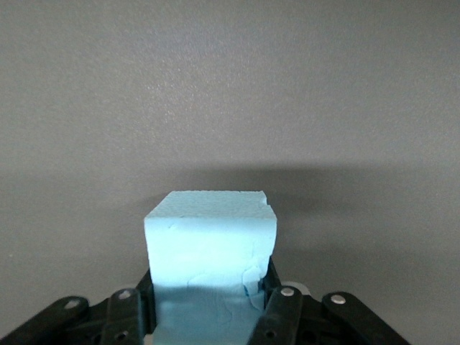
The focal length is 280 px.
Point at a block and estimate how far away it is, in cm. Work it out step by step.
Position in the image: (210, 238)
Endpoints: (150, 268), (267, 268)
Size in pixels = 267 - 150 = 117 px
True size ≈ 5.1 cm
Depth = focal length · true size / size in pixels = 280 · 5.1 / 117 = 12.2 cm
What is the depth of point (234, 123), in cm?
17.2
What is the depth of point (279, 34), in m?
0.165
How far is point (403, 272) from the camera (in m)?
0.183
